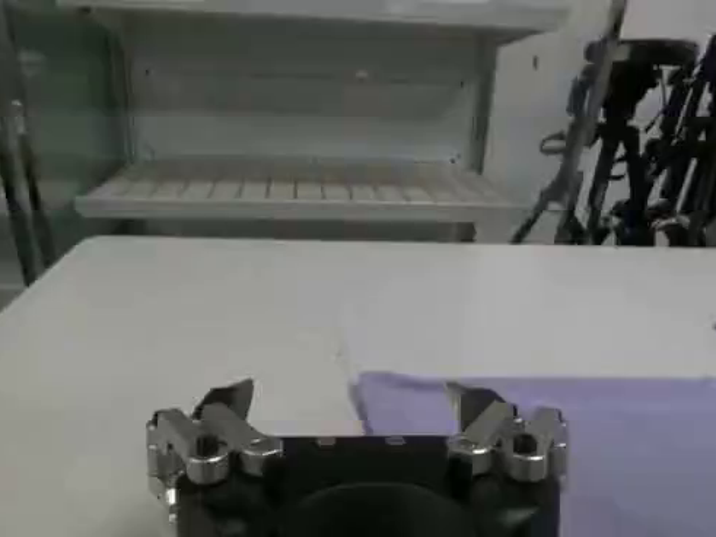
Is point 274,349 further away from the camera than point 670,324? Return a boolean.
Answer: False
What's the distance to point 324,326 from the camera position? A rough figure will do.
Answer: Approximately 0.40 m
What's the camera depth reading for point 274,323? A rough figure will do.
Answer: Approximately 0.40 m
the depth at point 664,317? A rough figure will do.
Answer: Approximately 0.46 m
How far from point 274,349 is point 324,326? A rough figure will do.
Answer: Approximately 0.05 m
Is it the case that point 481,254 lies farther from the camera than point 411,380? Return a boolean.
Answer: True
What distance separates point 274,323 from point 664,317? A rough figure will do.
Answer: Approximately 0.36 m
